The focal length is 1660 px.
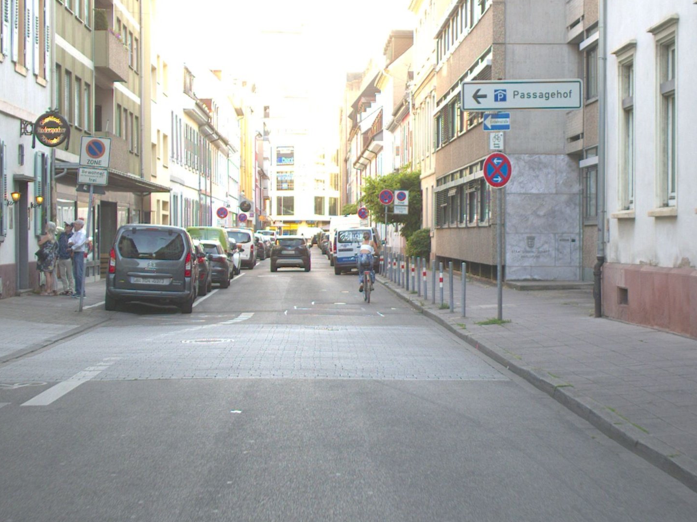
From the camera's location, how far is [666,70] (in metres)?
24.7

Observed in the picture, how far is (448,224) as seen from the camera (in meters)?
69.8

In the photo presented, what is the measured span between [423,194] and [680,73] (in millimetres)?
42172

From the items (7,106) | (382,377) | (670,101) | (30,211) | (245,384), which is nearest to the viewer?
(245,384)

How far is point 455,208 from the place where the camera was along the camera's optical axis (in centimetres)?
6338

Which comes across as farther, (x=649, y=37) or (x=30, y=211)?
(x=30, y=211)

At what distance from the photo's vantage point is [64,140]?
3711 centimetres

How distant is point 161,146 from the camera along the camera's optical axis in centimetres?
6370

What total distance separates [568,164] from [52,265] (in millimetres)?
15302

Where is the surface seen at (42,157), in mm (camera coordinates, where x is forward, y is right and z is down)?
(37965, -6971, -2345)

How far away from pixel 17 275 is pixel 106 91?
15317 mm

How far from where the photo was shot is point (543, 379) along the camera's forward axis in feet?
59.3

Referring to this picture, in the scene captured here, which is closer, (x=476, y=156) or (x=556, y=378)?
(x=556, y=378)

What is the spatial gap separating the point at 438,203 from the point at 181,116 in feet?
40.8

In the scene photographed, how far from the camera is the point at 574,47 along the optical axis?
46.1 metres

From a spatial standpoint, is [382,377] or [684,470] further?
[382,377]

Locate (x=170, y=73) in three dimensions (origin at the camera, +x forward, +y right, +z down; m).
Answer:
(66.10, -7.04, -7.40)

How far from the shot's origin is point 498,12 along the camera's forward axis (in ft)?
162

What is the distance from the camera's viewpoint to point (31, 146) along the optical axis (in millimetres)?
36516

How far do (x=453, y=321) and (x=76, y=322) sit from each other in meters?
6.77

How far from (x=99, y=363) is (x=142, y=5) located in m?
40.5

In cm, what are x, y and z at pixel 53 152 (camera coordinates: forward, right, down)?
(3921, -695, -254)

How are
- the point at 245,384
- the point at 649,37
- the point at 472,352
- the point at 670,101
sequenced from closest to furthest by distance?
1. the point at 245,384
2. the point at 472,352
3. the point at 670,101
4. the point at 649,37
